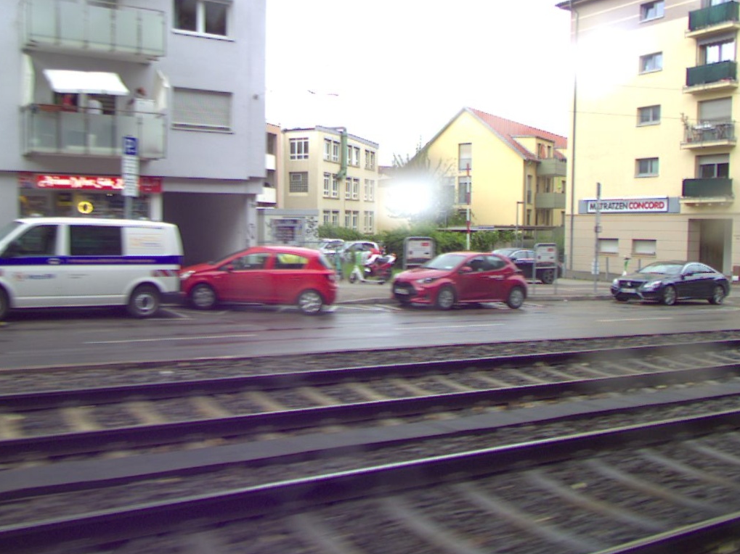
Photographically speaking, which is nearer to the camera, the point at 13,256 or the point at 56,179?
the point at 13,256

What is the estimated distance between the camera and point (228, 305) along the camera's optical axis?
660 inches

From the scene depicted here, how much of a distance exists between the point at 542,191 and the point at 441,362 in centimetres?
5504

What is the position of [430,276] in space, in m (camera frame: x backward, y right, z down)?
(-18.94, 1.51, -0.02)

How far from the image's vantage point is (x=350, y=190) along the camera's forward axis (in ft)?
236

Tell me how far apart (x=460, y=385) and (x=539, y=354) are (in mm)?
2170

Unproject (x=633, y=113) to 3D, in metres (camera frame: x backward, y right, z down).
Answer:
(-42.33, 14.59, -8.88)

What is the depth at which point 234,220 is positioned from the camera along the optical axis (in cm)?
2343

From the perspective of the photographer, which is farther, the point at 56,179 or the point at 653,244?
the point at 653,244

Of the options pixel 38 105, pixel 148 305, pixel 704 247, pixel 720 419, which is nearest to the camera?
pixel 720 419

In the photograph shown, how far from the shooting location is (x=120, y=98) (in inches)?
775

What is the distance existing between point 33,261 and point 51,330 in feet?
4.26

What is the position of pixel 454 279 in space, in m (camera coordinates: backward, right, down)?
(-19.26, 2.15, 0.06)

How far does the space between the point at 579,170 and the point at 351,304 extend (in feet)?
98.8

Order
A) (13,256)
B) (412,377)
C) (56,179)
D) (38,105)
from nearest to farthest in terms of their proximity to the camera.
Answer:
(412,377) < (13,256) < (38,105) < (56,179)

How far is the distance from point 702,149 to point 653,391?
3478cm

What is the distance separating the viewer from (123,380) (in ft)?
24.9

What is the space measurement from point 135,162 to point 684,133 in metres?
31.8

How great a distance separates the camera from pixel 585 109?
44605mm

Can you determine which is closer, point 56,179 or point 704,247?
point 56,179

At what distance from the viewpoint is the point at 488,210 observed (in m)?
61.9

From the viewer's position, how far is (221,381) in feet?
24.9

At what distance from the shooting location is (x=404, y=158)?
204 feet
